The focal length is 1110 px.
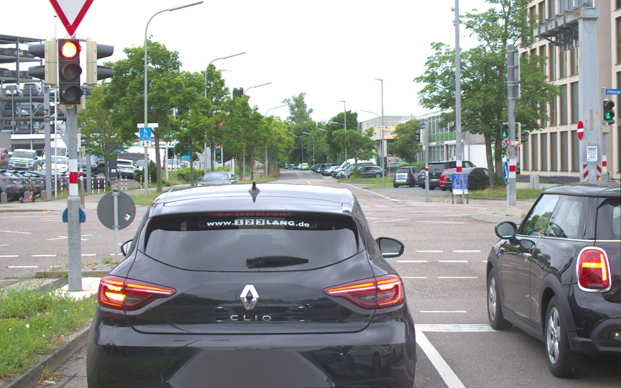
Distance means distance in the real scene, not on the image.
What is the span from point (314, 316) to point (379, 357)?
1.25ft

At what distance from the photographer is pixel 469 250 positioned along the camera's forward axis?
20.9 meters

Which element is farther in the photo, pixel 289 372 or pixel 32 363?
pixel 32 363

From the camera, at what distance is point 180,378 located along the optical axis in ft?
17.6

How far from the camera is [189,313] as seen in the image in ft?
17.6

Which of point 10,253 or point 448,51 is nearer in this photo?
point 10,253

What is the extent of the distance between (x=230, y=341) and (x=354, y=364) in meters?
0.62

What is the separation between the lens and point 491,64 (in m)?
56.0

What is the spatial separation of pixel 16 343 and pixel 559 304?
4.18 m

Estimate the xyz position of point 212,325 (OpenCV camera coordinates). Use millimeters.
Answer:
(-461, 643, 5302)

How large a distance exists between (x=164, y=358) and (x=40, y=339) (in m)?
3.86

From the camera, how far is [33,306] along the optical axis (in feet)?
35.3

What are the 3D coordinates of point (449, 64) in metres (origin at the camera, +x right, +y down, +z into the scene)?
(7.18, -6.36, 56.65)

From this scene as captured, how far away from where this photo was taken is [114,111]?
66.5 m

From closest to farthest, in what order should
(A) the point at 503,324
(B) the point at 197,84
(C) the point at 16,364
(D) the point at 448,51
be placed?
(C) the point at 16,364 → (A) the point at 503,324 → (B) the point at 197,84 → (D) the point at 448,51

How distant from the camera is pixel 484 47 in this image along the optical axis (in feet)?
195

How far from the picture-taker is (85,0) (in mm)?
13681

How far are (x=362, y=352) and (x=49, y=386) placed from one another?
10.6 ft

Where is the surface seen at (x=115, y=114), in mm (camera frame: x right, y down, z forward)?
(-11525, -4470, 66191)

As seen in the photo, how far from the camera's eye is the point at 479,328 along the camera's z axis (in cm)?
1087

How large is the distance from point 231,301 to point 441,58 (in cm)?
5276

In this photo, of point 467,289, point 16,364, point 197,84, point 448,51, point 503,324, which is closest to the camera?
point 16,364

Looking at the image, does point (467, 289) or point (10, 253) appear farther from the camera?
point (10, 253)
